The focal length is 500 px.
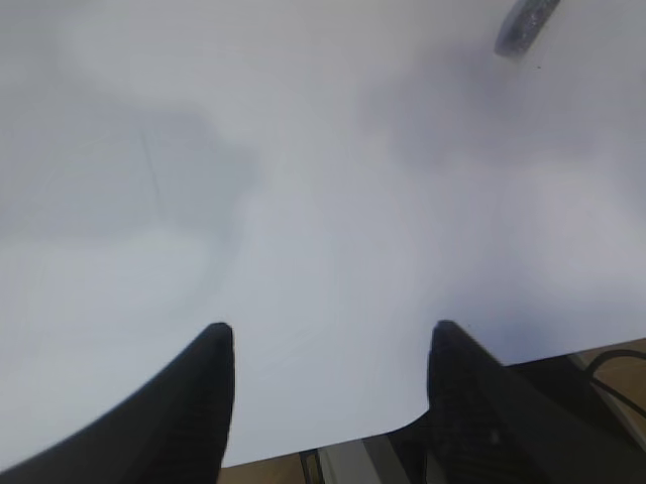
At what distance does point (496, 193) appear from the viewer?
0.925 feet

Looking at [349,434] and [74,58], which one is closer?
[74,58]

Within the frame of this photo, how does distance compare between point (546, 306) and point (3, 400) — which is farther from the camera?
point (546, 306)

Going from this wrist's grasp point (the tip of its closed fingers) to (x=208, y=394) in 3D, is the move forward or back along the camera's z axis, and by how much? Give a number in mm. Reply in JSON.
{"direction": "back", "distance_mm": 23}

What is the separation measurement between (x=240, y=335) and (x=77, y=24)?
0.584 ft

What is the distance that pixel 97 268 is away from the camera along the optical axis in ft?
0.847

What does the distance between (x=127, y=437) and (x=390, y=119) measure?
0.227 meters

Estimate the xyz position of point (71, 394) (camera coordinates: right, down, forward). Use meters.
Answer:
(-0.131, 0.088, 0.262)

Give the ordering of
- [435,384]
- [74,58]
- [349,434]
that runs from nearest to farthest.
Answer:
[435,384]
[74,58]
[349,434]

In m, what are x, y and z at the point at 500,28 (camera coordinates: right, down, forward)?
(0.097, -0.108, 0.275)

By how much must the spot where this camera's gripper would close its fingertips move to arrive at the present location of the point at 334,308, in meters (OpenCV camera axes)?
(0.004, 0.014, 0.155)

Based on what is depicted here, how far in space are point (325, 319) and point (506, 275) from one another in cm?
10.7

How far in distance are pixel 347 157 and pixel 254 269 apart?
79 millimetres

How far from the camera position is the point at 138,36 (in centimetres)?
25.2

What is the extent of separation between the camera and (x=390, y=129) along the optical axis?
0.892 ft

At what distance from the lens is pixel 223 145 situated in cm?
26.1

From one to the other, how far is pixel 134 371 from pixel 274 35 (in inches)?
7.53

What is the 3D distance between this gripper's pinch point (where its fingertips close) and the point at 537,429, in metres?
0.055

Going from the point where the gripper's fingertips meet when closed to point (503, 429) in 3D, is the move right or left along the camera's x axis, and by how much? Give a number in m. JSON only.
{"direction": "right", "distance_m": 0.025}

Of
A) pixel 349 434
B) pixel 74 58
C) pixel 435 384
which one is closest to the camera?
pixel 435 384

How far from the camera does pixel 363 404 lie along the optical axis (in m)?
0.282

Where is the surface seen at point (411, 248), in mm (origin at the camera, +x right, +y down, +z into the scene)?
(49, 13, 278)

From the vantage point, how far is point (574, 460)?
65 mm

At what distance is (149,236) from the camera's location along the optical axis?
26.0cm

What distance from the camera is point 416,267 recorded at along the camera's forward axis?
27.9cm

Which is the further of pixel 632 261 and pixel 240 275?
pixel 632 261

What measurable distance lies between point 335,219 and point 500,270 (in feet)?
0.328
